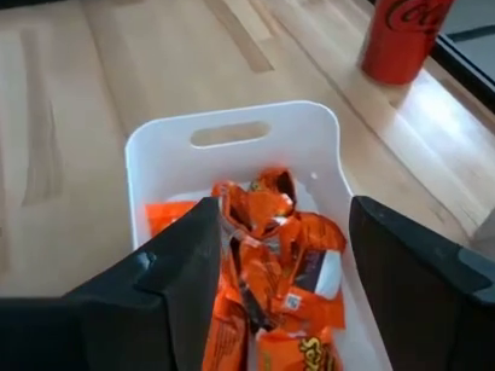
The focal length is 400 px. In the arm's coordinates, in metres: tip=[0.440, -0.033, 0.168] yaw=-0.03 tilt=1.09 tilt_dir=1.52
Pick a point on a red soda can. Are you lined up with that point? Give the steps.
Red soda can: at (409, 15)
Where the gripper would land if lowered straight down: (268, 350)
Gap right in the picture ~ 0.125 m
Gap up in the picture ~ 0.263 m
Picture right, in the arm's axes = (cos(yaw), sin(yaw)) = (cos(-0.03), sin(-0.03)) = (1.000, -0.030)
Picture up, in the arm's axes = (-sin(yaw), cos(yaw)) = (0.030, 1.000)
Move = gap right * picture right + gap up * picture up = 0.125 * (1.000, -0.030) + 0.263 * (0.030, 1.000) = (0.133, 0.259) m
New position = tip + move = (0.440, -0.033) + (0.133, 0.259) = (0.573, 0.226) m
Distance to move = sqrt(0.133**2 + 0.259**2) = 0.291 m
Lined up (within 0.02 m)? 0.291 >= 0.02, so no
